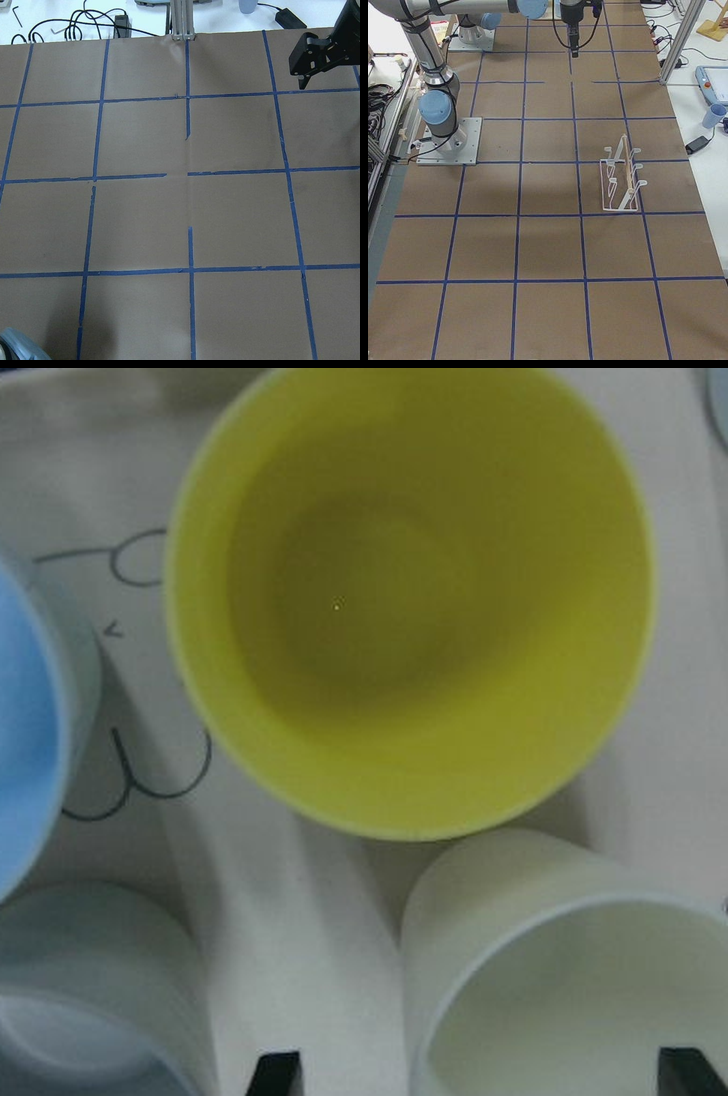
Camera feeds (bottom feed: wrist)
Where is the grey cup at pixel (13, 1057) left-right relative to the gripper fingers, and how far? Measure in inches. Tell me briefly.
4.5 in left.
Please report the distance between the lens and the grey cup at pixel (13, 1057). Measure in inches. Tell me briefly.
8.6 in.
